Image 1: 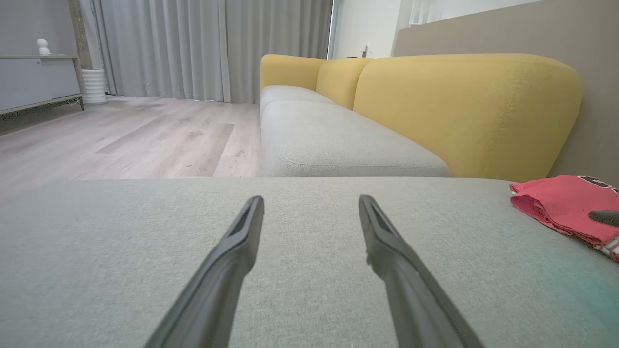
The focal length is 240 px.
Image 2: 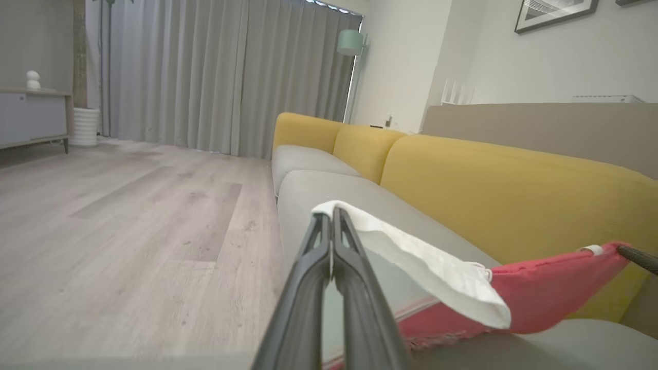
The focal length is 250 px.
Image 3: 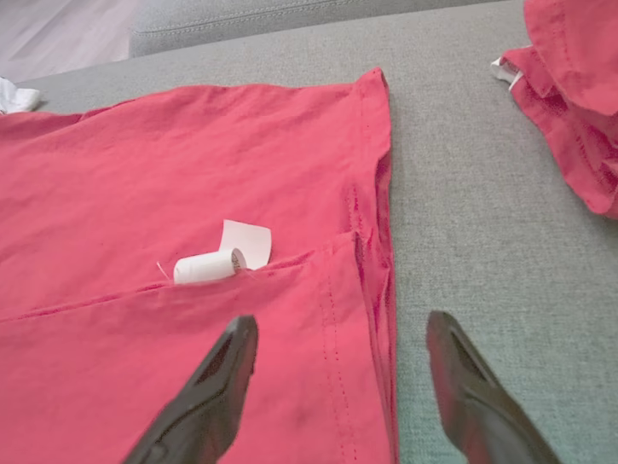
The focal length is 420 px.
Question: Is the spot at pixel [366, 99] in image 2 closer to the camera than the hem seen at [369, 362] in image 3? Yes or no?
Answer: no

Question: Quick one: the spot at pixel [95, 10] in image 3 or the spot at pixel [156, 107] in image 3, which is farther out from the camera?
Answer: the spot at pixel [95, 10] in image 3

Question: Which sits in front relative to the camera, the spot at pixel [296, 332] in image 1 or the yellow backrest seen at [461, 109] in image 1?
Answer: the spot at pixel [296, 332] in image 1

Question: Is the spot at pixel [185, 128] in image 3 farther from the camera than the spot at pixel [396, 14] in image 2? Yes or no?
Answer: no

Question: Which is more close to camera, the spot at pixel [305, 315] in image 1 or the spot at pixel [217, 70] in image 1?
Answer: the spot at pixel [305, 315] in image 1

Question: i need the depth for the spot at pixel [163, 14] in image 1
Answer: 2.98 m

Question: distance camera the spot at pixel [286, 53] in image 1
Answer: 3.40 m

